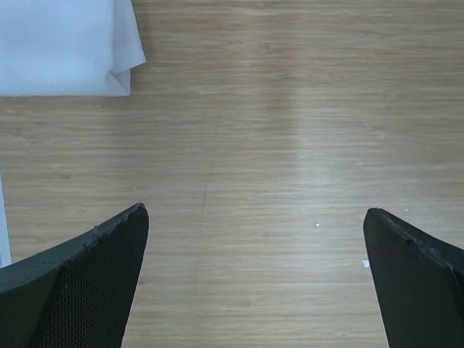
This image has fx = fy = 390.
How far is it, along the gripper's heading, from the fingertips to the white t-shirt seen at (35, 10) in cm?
about 19.5 centimeters
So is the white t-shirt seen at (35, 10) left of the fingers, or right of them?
left
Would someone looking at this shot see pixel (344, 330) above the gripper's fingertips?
no
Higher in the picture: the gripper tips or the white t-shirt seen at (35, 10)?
the white t-shirt seen at (35, 10)
